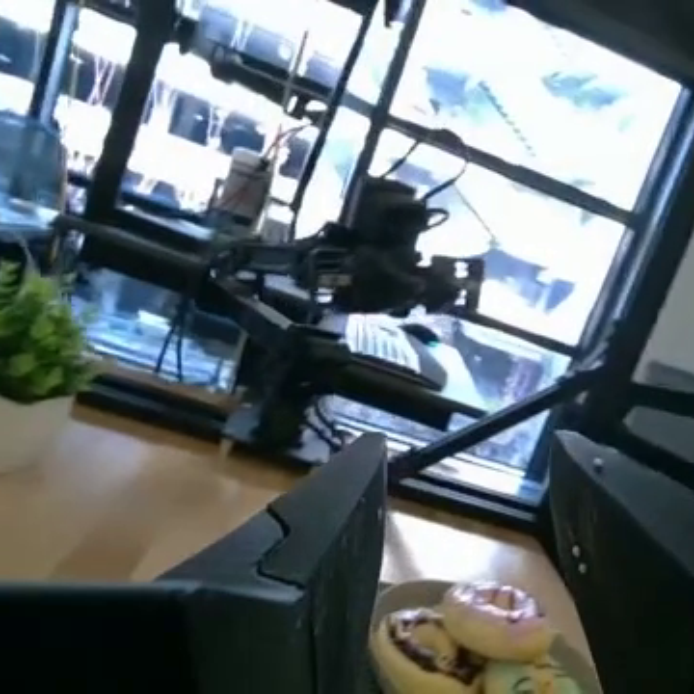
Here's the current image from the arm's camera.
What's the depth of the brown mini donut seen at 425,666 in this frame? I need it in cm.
43.9
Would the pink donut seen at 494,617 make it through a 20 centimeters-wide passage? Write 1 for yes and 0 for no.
1
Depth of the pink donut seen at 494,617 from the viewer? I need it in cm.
47.8
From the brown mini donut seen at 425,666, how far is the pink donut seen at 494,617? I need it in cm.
6.9
